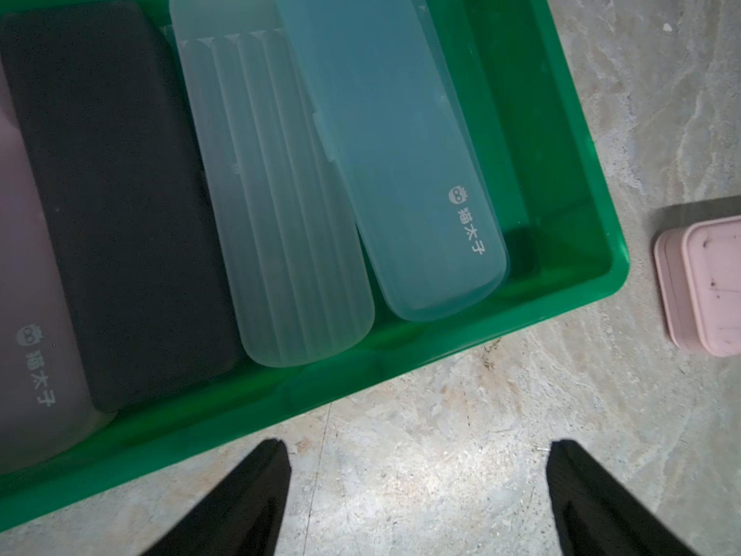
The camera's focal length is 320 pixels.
What's your best estimate of how long the black case is in centimeters?
about 19.6 centimeters
In three-dimensional space, how far apart are the black case at column 86, row 57 and the green storage box at column 511, row 77 in centimeters?
about 24.1 centimeters
What's the depth to the green storage box in centimeters?
about 21.6 centimeters
What distance is the black case from the camera at in centimeters?
about 16.8 centimeters
